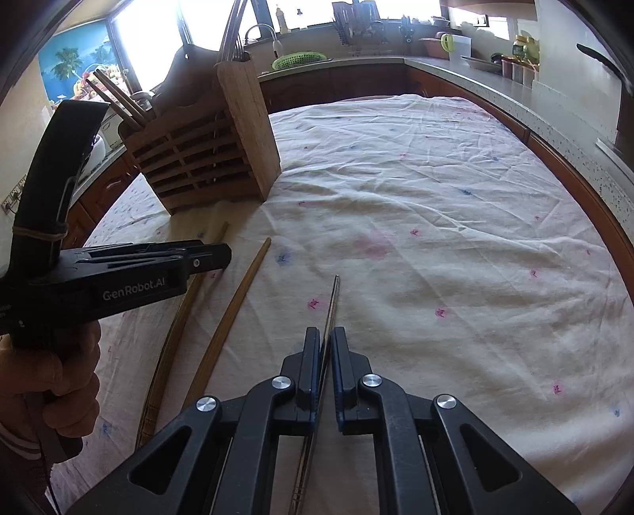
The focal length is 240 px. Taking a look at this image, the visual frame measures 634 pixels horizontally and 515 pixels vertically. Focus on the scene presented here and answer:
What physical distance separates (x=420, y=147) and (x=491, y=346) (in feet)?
0.737

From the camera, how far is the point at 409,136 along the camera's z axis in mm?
258

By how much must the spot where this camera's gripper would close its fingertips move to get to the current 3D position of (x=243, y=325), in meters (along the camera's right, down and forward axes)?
(-0.049, -0.003, 0.014)

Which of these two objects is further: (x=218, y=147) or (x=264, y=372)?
(x=218, y=147)

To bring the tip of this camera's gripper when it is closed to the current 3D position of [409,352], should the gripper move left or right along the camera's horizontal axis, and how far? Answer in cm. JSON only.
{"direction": "right", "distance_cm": 4.4}

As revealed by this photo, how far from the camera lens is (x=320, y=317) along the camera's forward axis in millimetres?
137

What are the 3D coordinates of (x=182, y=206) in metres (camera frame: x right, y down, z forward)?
(-0.167, -0.078, 0.250)

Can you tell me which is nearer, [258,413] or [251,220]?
[258,413]

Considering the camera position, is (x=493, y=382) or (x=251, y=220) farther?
(x=251, y=220)

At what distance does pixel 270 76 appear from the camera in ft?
2.881

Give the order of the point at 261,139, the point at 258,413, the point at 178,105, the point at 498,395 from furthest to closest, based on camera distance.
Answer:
the point at 261,139 → the point at 178,105 → the point at 498,395 → the point at 258,413

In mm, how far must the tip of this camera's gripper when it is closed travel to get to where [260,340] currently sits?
38

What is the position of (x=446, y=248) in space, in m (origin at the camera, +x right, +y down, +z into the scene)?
(0.084, -0.016, 0.149)

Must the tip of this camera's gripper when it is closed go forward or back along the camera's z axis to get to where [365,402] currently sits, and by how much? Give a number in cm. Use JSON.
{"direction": "back", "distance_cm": 5.7}

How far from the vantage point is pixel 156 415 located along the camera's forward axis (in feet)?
0.362

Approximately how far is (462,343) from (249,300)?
0.131 metres

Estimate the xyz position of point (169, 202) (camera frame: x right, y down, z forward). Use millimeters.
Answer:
(-181, -82, 239)

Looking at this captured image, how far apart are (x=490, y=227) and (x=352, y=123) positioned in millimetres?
255

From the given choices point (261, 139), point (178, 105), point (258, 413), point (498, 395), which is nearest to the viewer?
point (258, 413)

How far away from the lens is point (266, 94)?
0.958 meters

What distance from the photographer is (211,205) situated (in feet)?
0.776

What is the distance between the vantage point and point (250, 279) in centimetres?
16.3

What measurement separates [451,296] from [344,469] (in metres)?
0.110

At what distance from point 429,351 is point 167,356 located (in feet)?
0.538

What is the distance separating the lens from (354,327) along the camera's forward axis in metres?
0.130

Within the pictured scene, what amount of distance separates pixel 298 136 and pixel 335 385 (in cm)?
32.8

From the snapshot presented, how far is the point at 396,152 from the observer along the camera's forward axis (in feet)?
0.773
